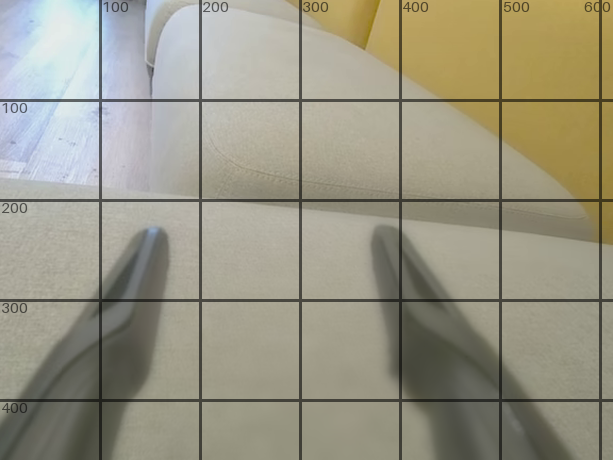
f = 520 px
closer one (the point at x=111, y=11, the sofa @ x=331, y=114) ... sofa @ x=331, y=114
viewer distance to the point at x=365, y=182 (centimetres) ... 59.1
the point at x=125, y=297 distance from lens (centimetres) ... 8.3
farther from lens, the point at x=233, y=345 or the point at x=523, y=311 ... point at x=523, y=311
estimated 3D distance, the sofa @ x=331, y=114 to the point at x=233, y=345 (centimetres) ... 50.2
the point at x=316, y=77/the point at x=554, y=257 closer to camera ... point at x=554, y=257
